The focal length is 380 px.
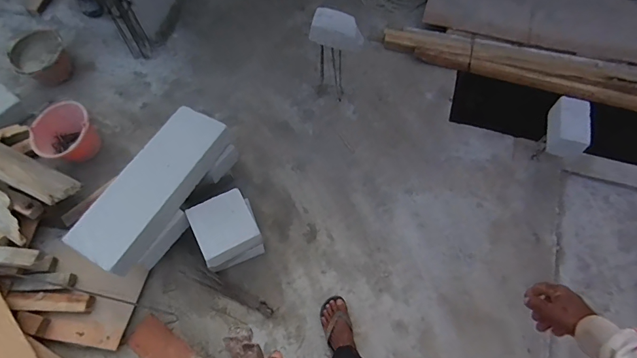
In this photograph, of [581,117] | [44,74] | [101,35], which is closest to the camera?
[581,117]

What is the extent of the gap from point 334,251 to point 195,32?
4.433ft

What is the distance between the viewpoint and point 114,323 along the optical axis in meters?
1.361

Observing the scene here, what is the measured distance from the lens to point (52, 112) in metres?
1.615

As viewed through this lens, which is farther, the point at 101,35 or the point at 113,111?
the point at 101,35

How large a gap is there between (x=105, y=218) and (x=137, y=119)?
28.31 inches

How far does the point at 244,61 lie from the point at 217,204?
2.829 ft

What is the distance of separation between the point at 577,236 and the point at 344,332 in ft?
3.304

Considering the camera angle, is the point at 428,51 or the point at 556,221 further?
the point at 428,51

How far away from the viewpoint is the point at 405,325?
1371mm

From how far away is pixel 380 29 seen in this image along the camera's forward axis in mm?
1936

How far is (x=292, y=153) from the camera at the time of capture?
1.662 metres

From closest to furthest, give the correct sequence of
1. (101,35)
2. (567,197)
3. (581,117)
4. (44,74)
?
(581,117) < (567,197) < (44,74) < (101,35)

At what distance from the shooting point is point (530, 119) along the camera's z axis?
178.0 cm

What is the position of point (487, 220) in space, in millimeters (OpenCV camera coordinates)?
(660, 162, 1496)

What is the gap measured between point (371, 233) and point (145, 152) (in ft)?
2.921

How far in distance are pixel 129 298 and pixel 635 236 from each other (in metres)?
1.943

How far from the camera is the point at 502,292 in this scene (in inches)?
55.03

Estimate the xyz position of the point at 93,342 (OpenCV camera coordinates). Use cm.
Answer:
(-78.8, 57.3, 134.0)

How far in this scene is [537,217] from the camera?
1.504m

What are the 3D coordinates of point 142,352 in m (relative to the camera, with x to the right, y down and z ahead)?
(-0.615, 0.608, 1.341)

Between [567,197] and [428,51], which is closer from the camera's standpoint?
[567,197]

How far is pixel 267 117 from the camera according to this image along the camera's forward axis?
1739mm
